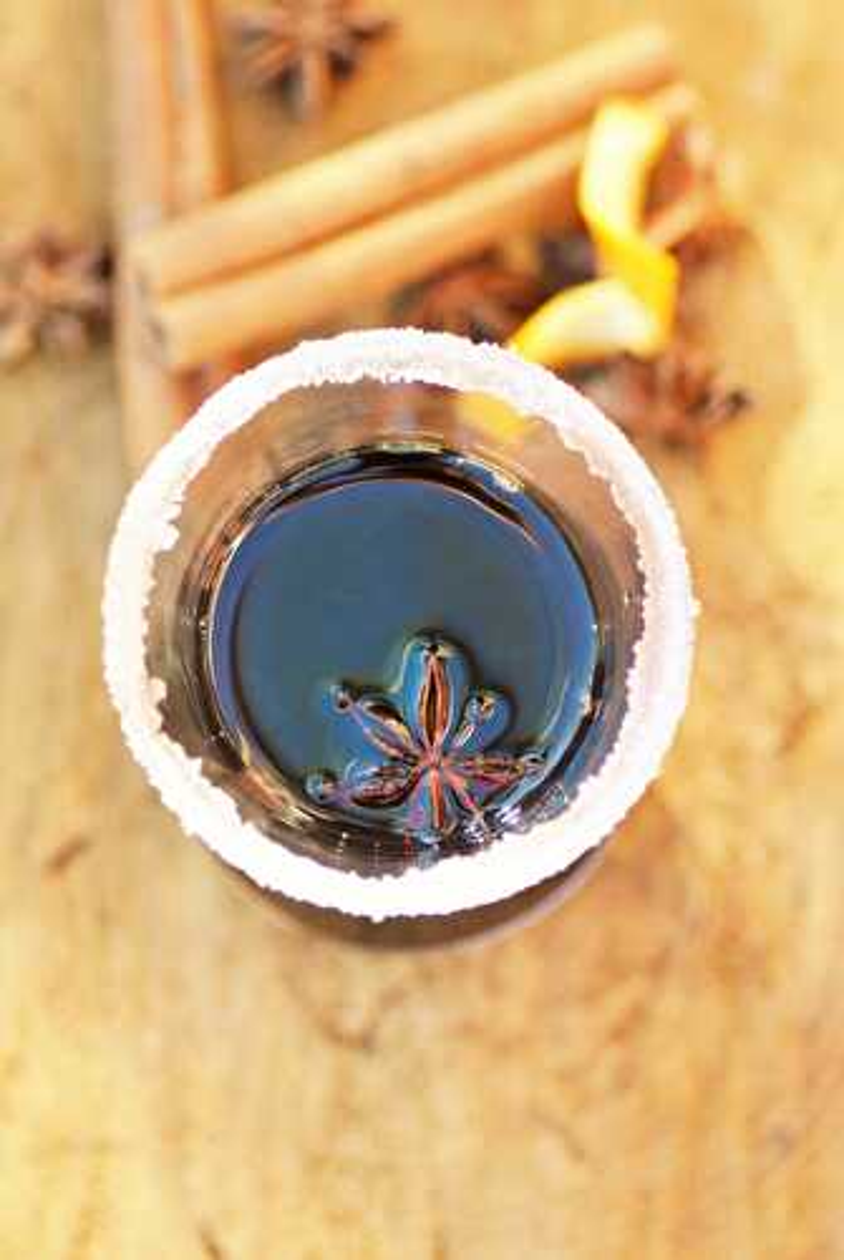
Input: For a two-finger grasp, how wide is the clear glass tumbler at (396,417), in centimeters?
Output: roughly 7.4 cm
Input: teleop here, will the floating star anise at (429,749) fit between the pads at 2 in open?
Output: yes
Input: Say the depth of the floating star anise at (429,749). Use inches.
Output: Its depth is about 13.5 in.
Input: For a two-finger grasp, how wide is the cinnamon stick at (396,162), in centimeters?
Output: 1.1 cm, roughly.
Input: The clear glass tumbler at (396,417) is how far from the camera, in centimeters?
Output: 34.8 cm from the camera.
